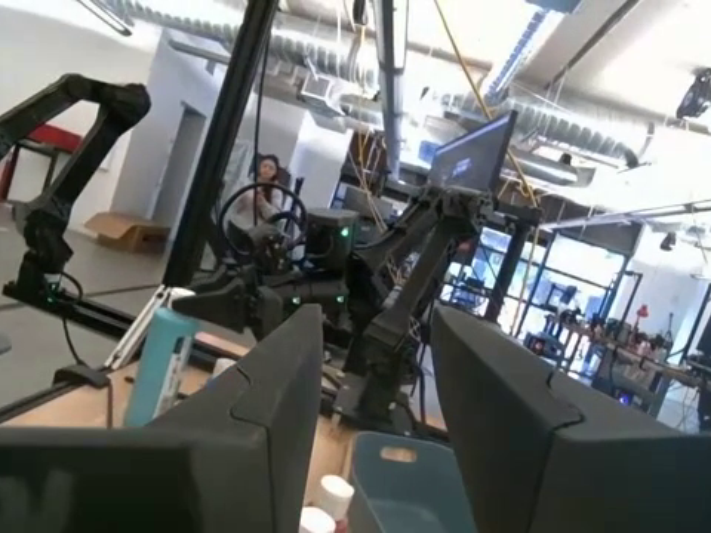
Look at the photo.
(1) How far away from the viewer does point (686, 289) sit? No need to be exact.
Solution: The camera is 4.7 m from point (686, 289).
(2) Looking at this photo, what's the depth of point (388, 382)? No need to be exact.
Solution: Around 0.7 m.
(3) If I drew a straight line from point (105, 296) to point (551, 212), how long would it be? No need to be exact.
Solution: Close to 4.3 m.
